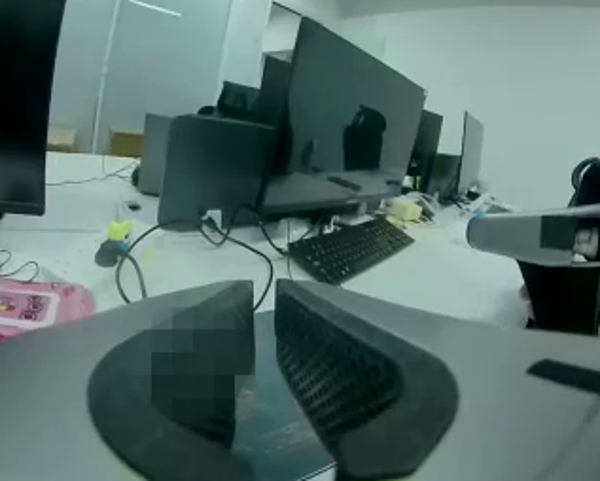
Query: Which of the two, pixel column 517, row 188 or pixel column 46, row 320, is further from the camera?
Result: pixel column 517, row 188
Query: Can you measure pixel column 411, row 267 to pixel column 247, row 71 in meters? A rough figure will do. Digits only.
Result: 3.3
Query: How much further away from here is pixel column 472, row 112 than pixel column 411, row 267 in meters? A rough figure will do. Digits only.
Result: 2.0
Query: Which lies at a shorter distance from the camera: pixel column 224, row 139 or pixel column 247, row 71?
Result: pixel column 224, row 139
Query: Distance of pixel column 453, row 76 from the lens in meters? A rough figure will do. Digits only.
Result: 2.8
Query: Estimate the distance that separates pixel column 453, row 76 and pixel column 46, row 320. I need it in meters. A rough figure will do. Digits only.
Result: 3.8
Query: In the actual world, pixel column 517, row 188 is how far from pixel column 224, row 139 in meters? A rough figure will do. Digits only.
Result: 3.2
